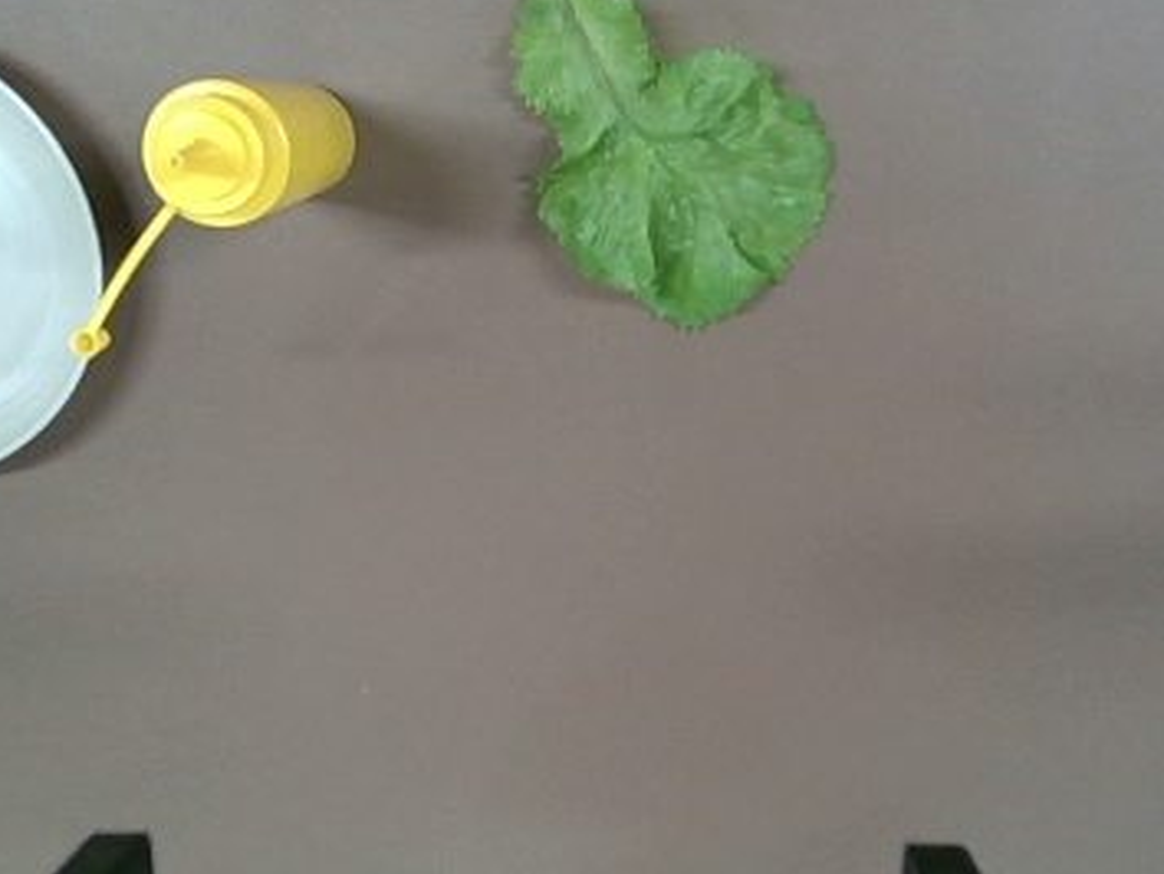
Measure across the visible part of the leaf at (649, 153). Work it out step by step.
Physical size ~ 14.3 cm
Endpoints: (518, 64), (796, 252)
Size in pixels = sqrt((796 - 518)**2 + (252 - 64)**2) = 336 px
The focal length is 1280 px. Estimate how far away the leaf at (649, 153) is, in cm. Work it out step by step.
Distance from the camera = focal length * physical size / size in pixels = 1280 * 14.3 / 336 = 54.5 cm
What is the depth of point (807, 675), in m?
0.606
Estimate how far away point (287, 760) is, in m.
0.621
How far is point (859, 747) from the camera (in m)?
0.615
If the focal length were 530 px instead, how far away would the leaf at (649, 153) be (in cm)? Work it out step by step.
Distance from the camera = focal length * physical size / size in pixels = 530 * 14.3 / 336 = 22.6 cm
